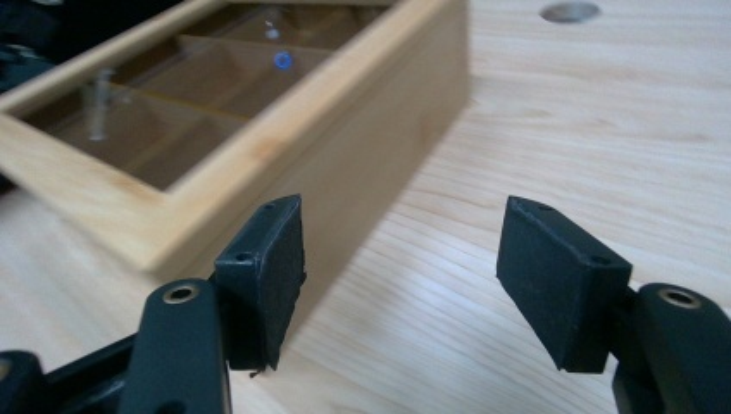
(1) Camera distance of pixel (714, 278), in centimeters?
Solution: approx. 15.8 cm
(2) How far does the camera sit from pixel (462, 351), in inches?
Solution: approx. 6.3 in
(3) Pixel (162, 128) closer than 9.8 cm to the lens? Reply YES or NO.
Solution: NO
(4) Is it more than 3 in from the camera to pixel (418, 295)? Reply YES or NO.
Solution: YES
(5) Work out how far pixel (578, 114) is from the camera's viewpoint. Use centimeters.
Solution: approx. 24.7 cm
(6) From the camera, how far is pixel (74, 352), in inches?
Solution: approx. 7.8 in
